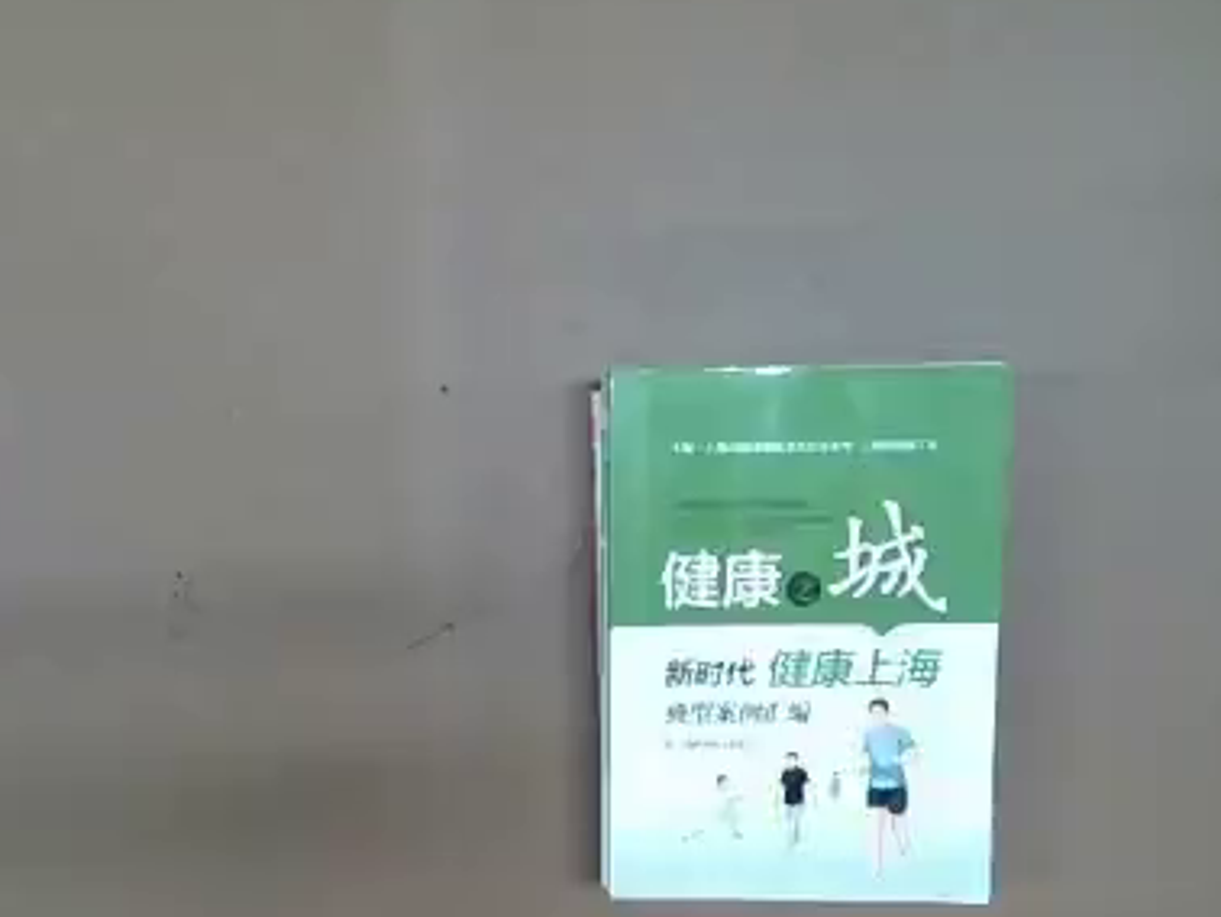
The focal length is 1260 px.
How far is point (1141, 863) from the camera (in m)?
0.604
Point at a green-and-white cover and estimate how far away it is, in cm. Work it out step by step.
Position in the image: (802, 550)
Opposite edges: (805, 369), (805, 899)
Size in pixels = 899 - 369 = 530 px
True size ≈ 23.8 cm
Distance = focal length · true size / size in pixels = 1260 · 23.8 / 530 = 56.6 cm
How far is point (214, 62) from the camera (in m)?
0.571
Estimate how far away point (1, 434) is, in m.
0.598
